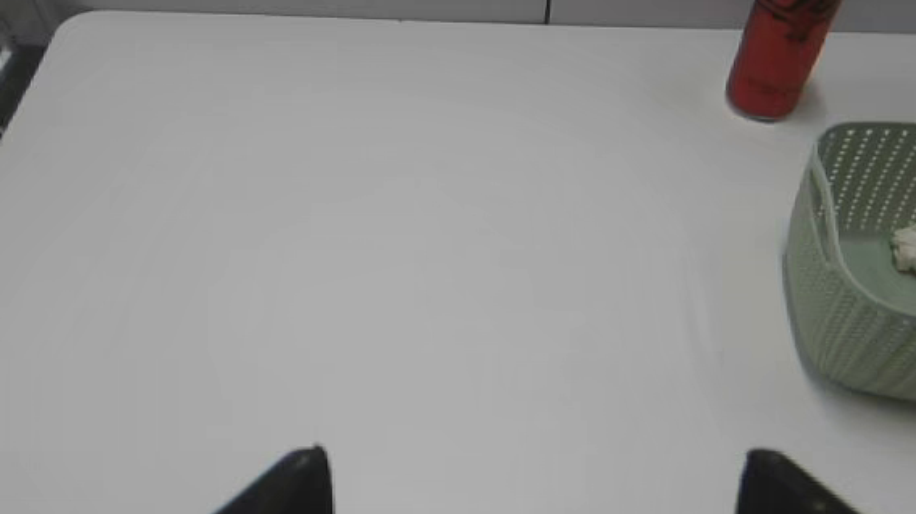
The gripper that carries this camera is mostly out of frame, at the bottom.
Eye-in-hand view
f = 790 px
teleop check: sideways distance from claw to the basket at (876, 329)? [cm]
=> right 17.4cm
Quick check: fingertips to the basket, along the approach axis, how far? [cm]
=> about 26.3cm
